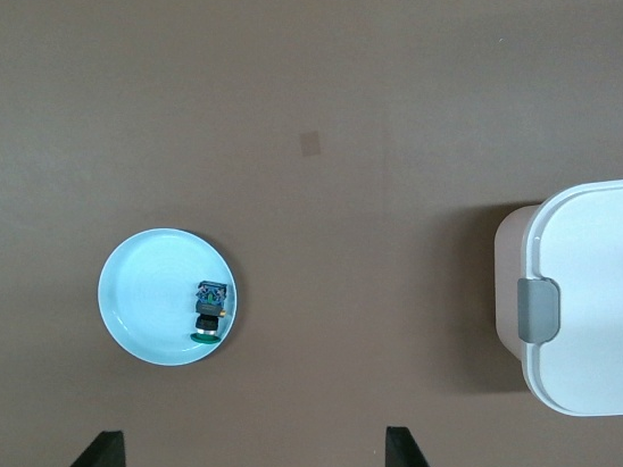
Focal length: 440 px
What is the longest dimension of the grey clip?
approximately 6.5 centimeters

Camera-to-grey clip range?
approximately 42.7 centimeters

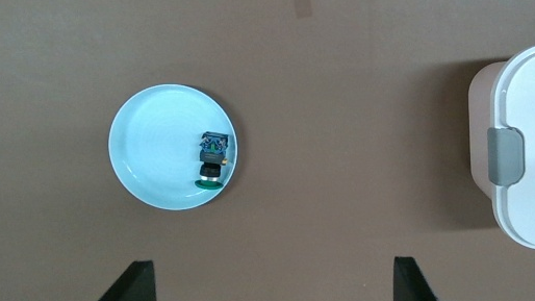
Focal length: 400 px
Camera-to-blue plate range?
approximately 59.2 centimeters

